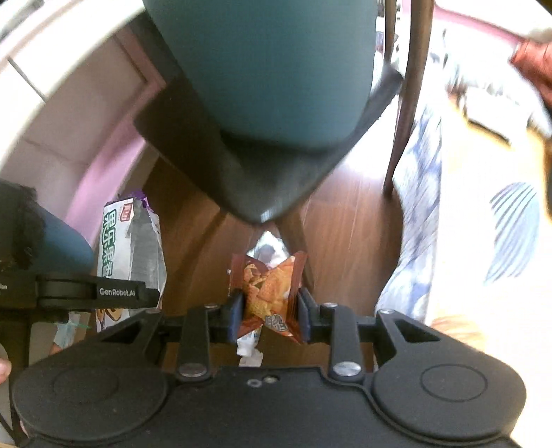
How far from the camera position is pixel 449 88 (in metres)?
0.303

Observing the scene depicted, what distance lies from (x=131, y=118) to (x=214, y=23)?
0.809 m

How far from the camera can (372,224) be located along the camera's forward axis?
69.7 cm

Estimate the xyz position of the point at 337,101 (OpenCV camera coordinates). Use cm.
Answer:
(5.8, -11.6, 22.4)

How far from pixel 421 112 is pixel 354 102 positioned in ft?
0.834

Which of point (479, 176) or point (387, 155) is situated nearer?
point (479, 176)

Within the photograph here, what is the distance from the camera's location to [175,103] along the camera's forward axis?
0.422 meters

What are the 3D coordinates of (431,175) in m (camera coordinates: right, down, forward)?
(0.223, -0.071, 0.324)

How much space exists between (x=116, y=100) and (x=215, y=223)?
0.581 m

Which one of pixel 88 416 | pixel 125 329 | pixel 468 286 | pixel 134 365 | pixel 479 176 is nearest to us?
pixel 88 416

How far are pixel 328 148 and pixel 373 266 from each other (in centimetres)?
46.2

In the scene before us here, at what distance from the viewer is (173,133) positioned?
38.1 cm

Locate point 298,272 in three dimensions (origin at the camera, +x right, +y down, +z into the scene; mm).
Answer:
(11, 24, 126)

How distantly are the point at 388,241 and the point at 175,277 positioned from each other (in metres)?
0.646

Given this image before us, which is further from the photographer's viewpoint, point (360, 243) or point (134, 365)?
point (360, 243)

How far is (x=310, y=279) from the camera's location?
0.592m

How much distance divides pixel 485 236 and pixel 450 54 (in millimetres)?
305

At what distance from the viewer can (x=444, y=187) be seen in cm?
28.0

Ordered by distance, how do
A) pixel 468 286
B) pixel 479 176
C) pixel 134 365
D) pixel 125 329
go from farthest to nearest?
pixel 479 176, pixel 468 286, pixel 125 329, pixel 134 365

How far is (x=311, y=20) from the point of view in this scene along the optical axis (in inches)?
5.76

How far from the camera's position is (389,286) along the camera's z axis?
368mm

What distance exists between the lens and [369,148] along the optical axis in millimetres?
807

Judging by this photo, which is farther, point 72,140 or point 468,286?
point 72,140
